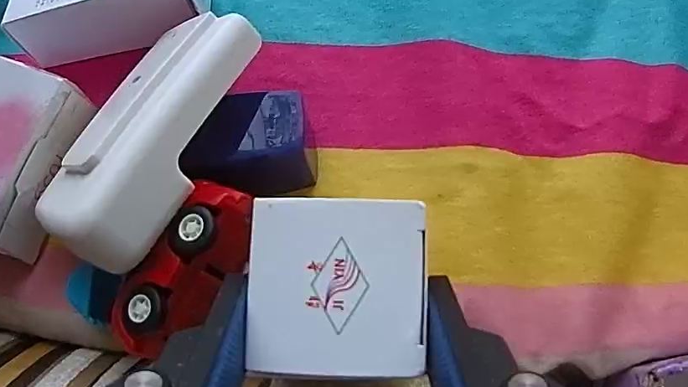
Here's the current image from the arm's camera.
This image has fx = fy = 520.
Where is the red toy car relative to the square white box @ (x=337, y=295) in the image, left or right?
Left.
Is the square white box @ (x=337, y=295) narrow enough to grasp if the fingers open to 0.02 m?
No.
